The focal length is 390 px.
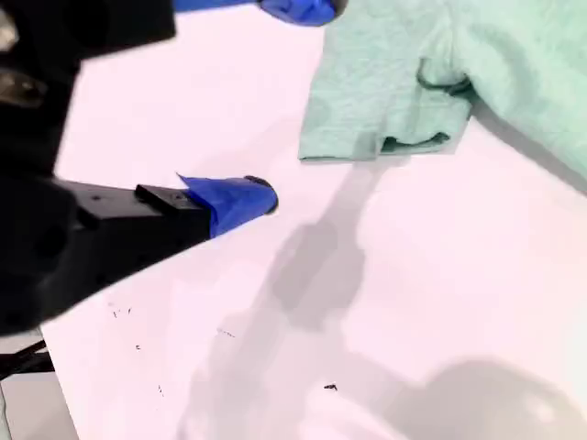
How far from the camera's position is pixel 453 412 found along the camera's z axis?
0.11m

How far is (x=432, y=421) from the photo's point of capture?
10.8cm
